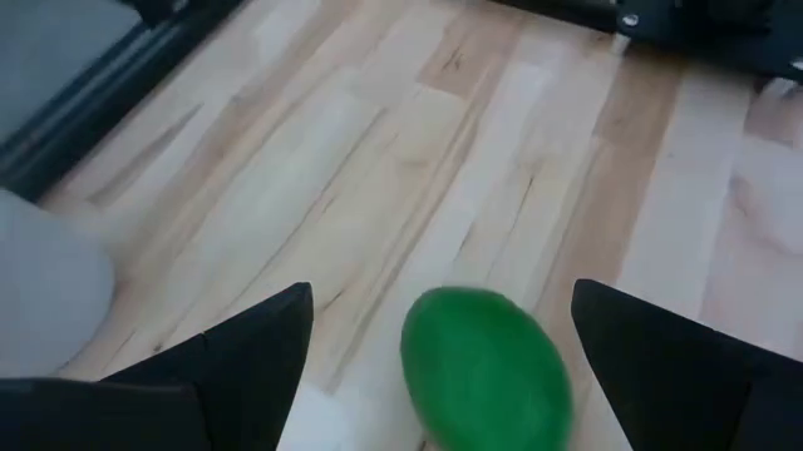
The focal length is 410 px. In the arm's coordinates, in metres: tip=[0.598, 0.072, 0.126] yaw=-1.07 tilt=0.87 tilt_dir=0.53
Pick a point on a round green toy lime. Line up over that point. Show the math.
Round green toy lime: at (483, 367)
Where the gripper would land: (437, 352)
Gap right in the image ≈ 0.017 m
Gap up in the image ≈ -0.006 m
Image right, in the arm's axes = (cos(yaw), sin(yaw)) = (cos(-1.07), sin(-1.07)) = (0.480, -0.877)
Image up, in the arm's axes = (-sin(yaw), cos(yaw)) = (0.877, 0.480)
Move = gap right × image right + gap up × image up = 0.017 × (0.480, -0.877) + (-0.006) × (0.877, 0.480) = (0.003, -0.018) m
Goal = tip + move = (0.598, 0.072) + (0.003, -0.018) = (0.601, 0.054) m
Distance to move = √(0.003² + (-0.018)²) = 0.018 m
Already lined up (within 0.02 m)? 0.018 < 0.02, so yes
